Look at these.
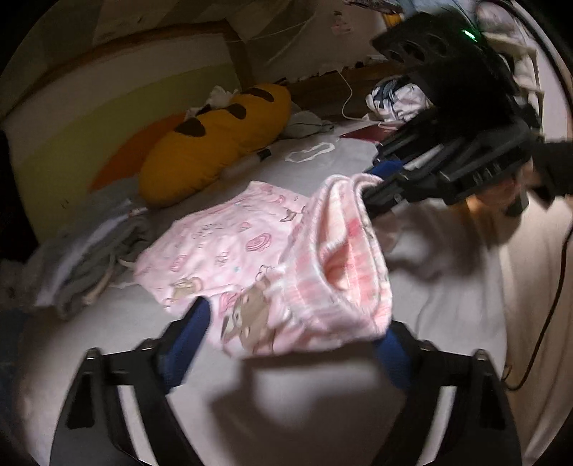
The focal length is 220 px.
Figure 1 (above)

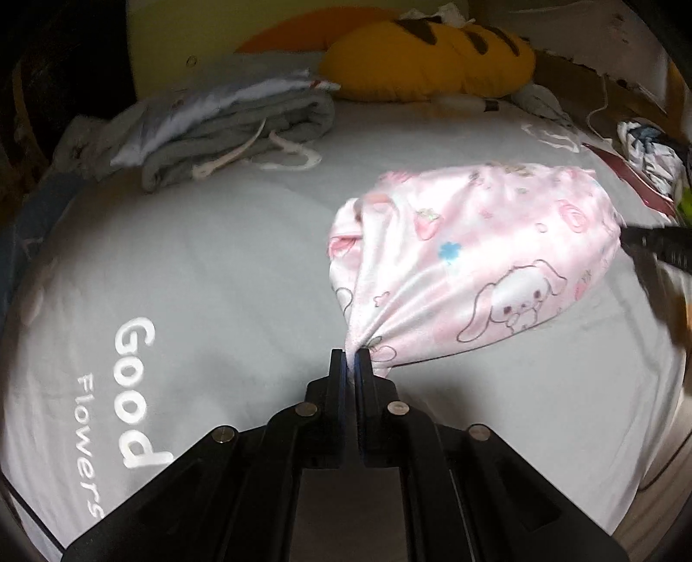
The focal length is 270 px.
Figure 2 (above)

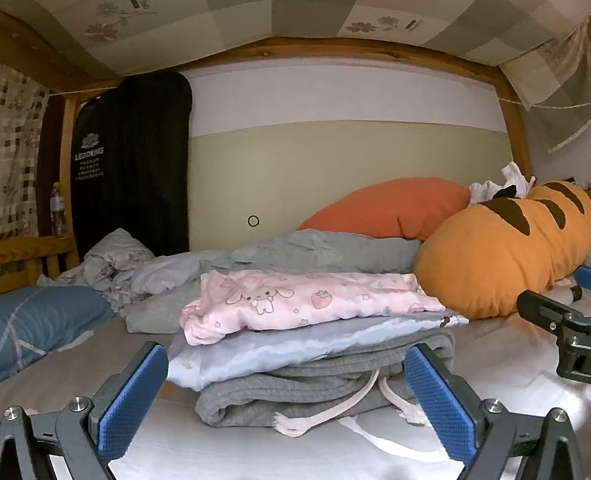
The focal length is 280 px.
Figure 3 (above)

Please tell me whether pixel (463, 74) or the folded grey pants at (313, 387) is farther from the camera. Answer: Pixel (463, 74).
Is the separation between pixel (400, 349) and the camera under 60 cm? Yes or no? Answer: Yes.
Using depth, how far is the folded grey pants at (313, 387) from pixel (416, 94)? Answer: 117.2 cm.
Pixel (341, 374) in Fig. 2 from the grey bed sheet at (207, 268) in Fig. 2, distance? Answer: 12.7 cm.
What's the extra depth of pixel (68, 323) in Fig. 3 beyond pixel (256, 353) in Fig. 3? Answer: 20.6 cm.
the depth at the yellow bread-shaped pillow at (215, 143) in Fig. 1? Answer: 56.4 cm.
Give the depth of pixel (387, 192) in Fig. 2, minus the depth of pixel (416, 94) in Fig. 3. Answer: -83.5 cm.
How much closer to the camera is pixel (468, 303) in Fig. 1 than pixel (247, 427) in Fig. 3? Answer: 8.8 cm.
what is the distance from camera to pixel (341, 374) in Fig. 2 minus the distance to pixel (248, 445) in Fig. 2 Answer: 3.4 cm.
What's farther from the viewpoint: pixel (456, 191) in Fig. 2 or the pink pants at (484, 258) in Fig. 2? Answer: Pixel (456, 191) in Fig. 2.
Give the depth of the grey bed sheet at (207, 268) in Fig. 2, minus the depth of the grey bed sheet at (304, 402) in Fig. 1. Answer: 5.6 cm.
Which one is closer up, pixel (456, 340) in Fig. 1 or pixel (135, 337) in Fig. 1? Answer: Pixel (456, 340) in Fig. 1.
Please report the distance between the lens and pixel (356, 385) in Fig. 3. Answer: 24.6 cm.
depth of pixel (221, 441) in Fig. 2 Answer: 6.2 cm.
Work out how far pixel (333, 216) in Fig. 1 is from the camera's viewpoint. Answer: 11.1 cm.
